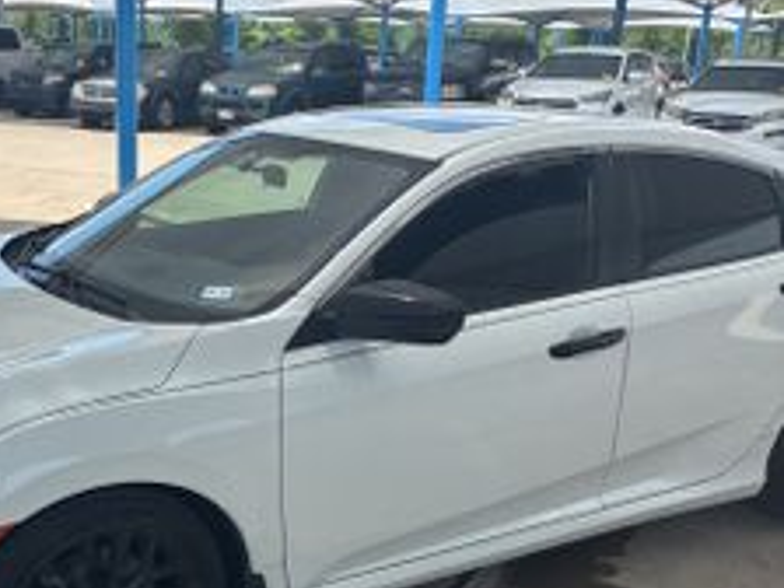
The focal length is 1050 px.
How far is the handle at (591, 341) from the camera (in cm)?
292.8
